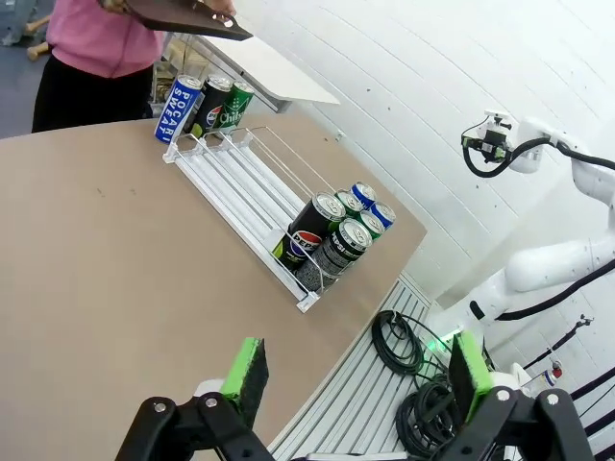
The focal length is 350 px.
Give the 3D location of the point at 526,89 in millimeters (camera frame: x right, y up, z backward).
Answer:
(1146, 758, -1454)

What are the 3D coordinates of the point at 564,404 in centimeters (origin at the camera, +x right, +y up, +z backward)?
(7.4, -4.9, -7.2)

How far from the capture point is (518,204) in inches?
64.79

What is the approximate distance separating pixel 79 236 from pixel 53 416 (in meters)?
0.238

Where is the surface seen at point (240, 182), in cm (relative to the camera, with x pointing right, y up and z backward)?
(-13.1, 10.2, -67.2)

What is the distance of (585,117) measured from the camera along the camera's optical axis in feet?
4.315

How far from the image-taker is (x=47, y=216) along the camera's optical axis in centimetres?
37.7

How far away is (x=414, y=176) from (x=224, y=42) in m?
1.258

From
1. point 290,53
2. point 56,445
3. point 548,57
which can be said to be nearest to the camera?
point 56,445

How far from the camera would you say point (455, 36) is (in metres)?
1.558

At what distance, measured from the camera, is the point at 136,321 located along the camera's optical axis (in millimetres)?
373

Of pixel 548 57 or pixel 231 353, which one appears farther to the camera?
pixel 548 57

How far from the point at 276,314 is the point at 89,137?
445 millimetres

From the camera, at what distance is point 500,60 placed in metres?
1.480

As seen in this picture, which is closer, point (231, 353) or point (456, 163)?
point (231, 353)

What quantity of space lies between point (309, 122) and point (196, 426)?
1.142m

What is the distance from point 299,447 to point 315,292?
276 mm

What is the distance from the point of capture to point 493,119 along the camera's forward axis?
2.789 ft

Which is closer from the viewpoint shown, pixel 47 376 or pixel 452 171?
pixel 47 376

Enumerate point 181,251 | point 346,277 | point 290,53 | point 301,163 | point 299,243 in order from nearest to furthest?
point 181,251, point 299,243, point 346,277, point 301,163, point 290,53

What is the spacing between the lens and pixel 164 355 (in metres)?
0.366

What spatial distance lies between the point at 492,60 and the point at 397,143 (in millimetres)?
741

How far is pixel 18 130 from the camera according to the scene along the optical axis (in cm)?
147.5
